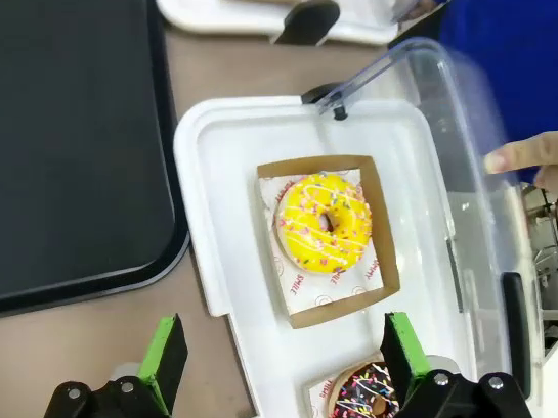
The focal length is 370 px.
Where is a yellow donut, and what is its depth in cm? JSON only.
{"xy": [324, 214], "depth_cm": 33.9}
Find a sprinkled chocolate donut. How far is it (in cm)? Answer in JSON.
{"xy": [362, 407], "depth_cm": 30.9}
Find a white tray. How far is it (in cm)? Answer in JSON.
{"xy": [226, 137], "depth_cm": 32.5}
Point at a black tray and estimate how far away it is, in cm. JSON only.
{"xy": [83, 221], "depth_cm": 26.0}
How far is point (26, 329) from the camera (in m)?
0.221
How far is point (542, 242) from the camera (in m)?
2.313
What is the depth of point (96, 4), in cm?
28.3
